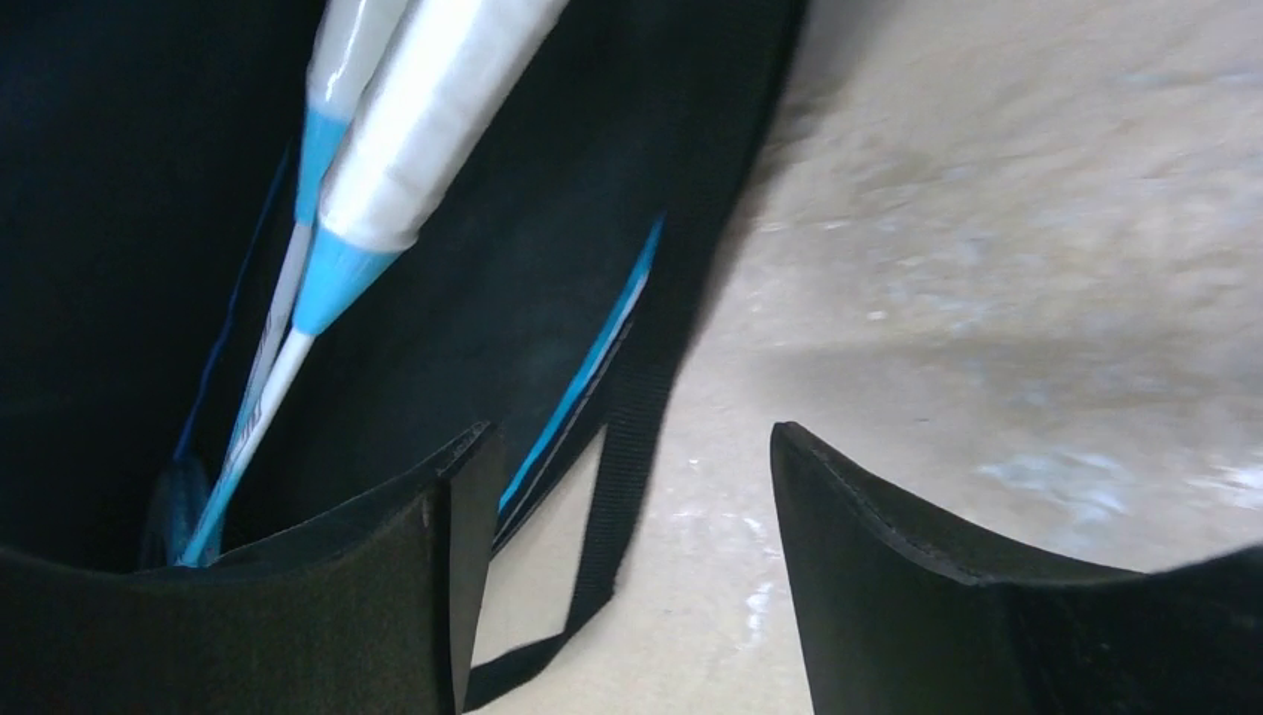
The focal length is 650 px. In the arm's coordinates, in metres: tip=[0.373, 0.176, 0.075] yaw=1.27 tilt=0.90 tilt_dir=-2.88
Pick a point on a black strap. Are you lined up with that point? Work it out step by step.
Black strap: at (748, 81)
Going straight down, the gripper lands at: (753, 387)
Gap right in the image ≈ -0.003 m
Gap up in the image ≈ 0.089 m
Image right, in the arm's axes = (cos(yaw), sin(yaw)) = (cos(1.27), sin(1.27)) = (0.296, 0.955)
Image up, in the arm's axes = (-sin(yaw), cos(yaw)) = (-0.955, 0.296)
Move = gap right · image right + gap up · image up = -0.003 · (0.296, 0.955) + 0.089 · (-0.955, 0.296) = (-0.086, 0.023) m
New position = tip + move = (0.373, 0.176) + (-0.086, 0.023) = (0.287, 0.199) m
Distance to move = √((-0.086)² + 0.023²) = 0.089 m
Lined up (within 0.02 m)? 0.089 ≥ 0.02, so no
